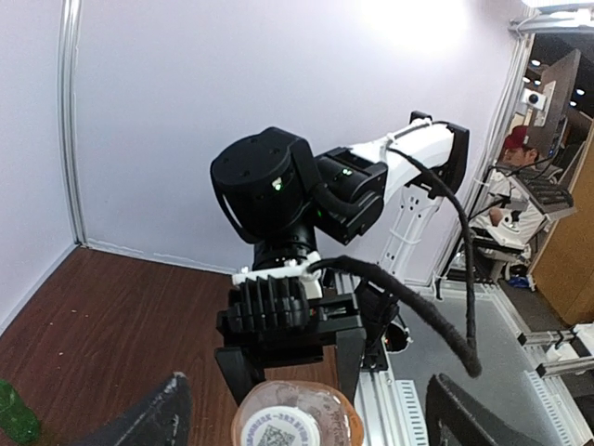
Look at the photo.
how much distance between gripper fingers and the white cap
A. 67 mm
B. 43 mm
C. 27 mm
C. 27 mm
